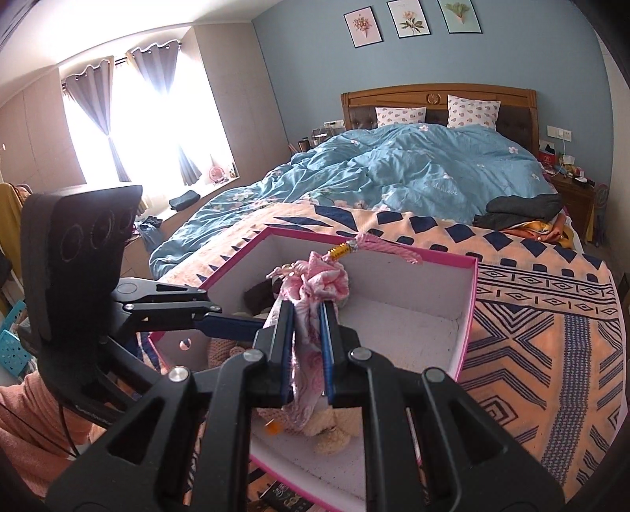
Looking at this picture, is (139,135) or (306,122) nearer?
(139,135)

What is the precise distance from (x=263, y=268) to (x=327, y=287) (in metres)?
0.258

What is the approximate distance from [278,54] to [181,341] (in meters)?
3.171

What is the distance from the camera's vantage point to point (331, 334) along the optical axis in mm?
90

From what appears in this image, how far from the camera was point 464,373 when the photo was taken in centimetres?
19.4

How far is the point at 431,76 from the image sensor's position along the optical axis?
1407mm

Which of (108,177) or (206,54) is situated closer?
(108,177)

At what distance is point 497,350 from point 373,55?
2.384 m

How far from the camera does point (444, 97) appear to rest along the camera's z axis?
1.380 meters

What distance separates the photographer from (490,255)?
12.46 inches

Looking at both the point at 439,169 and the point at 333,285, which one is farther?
the point at 439,169

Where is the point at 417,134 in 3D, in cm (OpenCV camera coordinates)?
(69.4, -70.3, 127.5)

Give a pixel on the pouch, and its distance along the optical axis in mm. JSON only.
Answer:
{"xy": [327, 284], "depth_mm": 122}

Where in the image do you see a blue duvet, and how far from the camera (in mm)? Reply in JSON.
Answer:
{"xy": [414, 169], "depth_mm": 921}

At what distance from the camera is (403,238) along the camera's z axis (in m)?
0.420

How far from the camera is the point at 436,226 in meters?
0.426

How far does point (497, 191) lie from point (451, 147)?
579 mm

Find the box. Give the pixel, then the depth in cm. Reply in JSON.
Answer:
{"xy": [471, 299], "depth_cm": 16.8}

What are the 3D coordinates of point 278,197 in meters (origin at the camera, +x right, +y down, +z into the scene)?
(-0.129, -0.235, 1.125)

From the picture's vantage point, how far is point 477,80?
1131 millimetres
